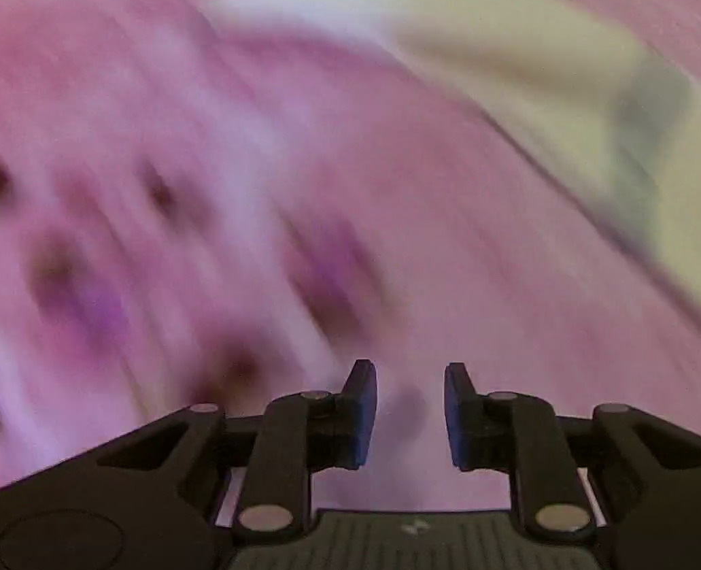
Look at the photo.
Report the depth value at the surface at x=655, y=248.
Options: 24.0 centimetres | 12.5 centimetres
24.0 centimetres
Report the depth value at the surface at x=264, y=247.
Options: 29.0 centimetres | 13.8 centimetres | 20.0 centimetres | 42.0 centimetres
20.0 centimetres
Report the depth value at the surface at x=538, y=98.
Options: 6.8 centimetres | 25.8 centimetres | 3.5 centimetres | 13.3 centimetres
25.8 centimetres
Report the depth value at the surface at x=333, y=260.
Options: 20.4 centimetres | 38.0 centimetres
20.4 centimetres
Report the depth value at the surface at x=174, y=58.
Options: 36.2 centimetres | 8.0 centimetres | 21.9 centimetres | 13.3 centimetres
21.9 centimetres
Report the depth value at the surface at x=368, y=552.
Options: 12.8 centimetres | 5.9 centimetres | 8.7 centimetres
5.9 centimetres
